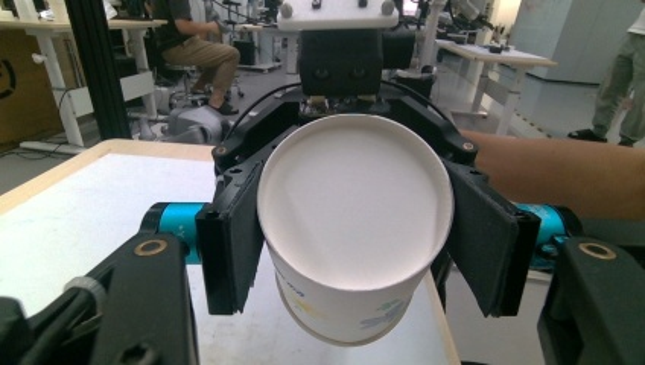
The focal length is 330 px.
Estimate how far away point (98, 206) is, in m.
0.429
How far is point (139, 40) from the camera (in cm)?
239.6
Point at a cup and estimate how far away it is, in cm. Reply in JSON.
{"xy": [355, 190], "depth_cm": 8.4}
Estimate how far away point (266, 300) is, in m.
0.311
